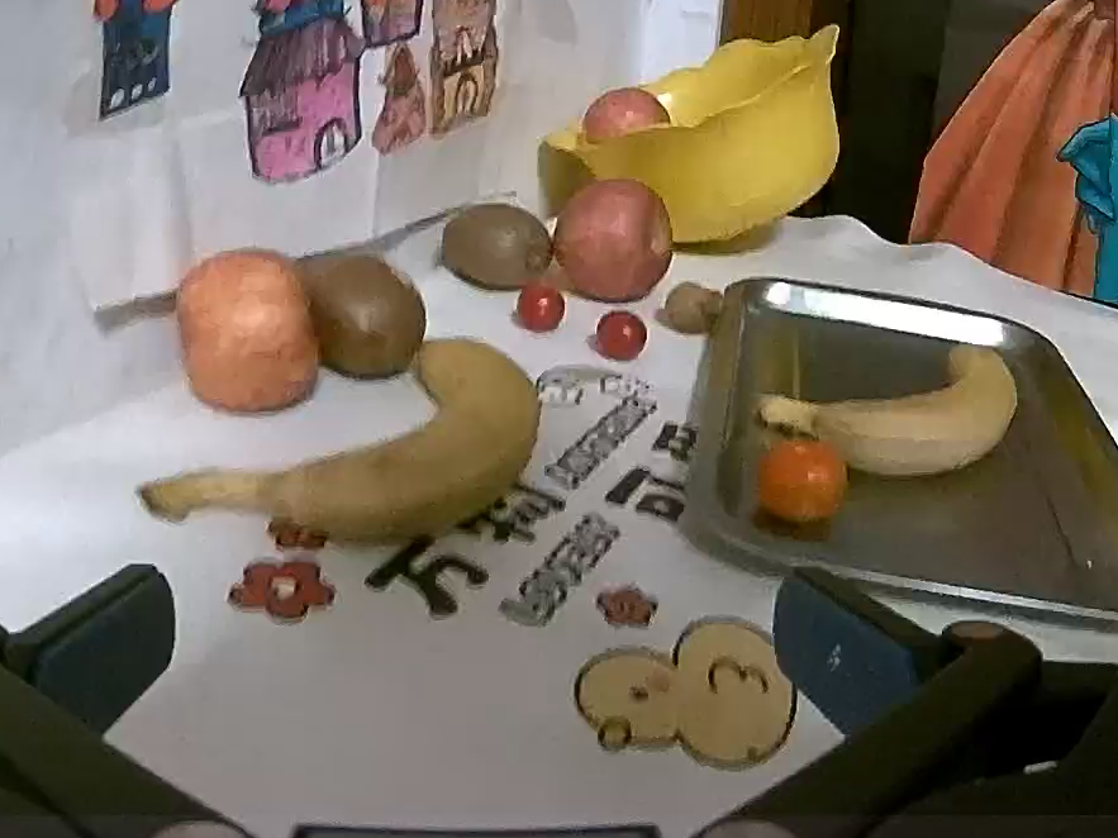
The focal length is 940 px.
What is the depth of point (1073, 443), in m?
0.395
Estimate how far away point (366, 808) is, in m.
0.205
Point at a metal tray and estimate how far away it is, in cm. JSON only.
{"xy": [1046, 528], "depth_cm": 33.2}
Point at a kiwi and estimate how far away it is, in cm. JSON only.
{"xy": [364, 305], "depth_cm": 39.9}
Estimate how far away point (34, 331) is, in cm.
33.5
